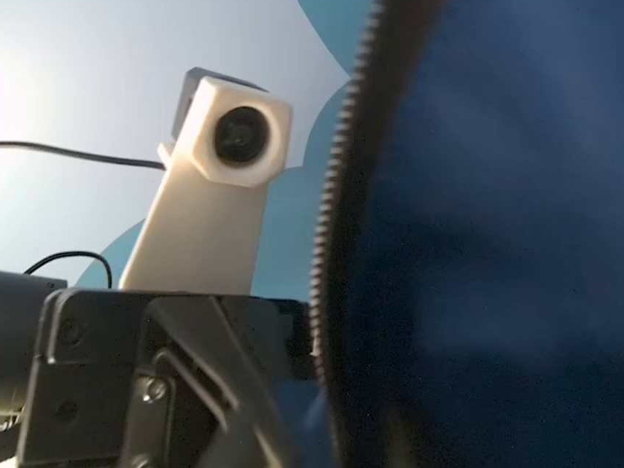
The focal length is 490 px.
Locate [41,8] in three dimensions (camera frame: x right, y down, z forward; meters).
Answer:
(-0.285, -0.223, 0.483)

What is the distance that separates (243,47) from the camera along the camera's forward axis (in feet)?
1.829

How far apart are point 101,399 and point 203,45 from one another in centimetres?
48.0

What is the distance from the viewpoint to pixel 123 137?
0.584 meters

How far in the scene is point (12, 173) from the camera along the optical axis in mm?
577

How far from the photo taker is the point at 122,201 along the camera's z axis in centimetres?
63.0

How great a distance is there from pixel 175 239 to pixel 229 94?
5.1cm

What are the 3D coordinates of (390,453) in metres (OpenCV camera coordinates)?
(0.013, 0.034, 0.091)

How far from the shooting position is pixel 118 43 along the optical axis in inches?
20.50

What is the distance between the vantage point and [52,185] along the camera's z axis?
597 mm

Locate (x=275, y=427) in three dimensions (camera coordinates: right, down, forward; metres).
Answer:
(-0.007, 0.034, 0.101)

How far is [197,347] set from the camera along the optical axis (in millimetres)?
123

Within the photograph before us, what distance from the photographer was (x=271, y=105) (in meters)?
0.158

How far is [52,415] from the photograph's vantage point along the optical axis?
14.1cm

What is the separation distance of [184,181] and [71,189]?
20.20 inches

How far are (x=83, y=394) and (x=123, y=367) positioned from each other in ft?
0.040
